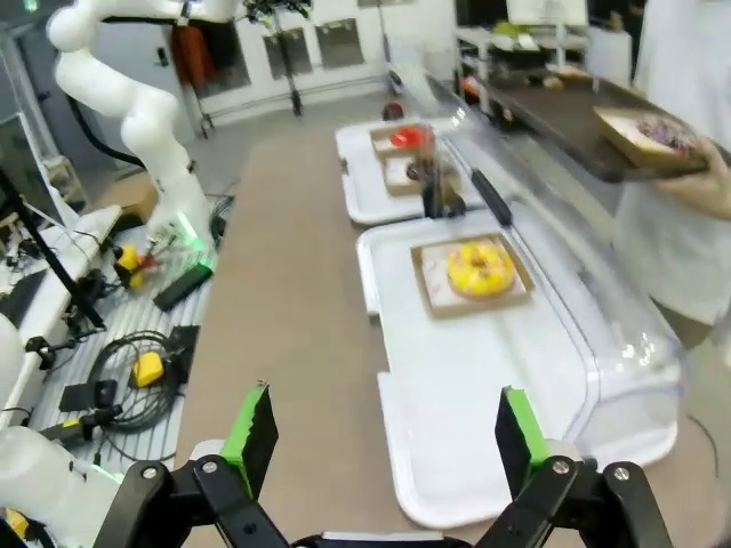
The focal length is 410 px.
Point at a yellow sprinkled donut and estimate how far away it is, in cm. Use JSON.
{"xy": [481, 268], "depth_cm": 53.4}
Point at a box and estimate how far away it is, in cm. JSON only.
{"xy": [427, 257], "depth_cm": 60.1}
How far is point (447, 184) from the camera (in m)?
0.63
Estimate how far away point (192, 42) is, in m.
3.34
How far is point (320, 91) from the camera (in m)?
4.05
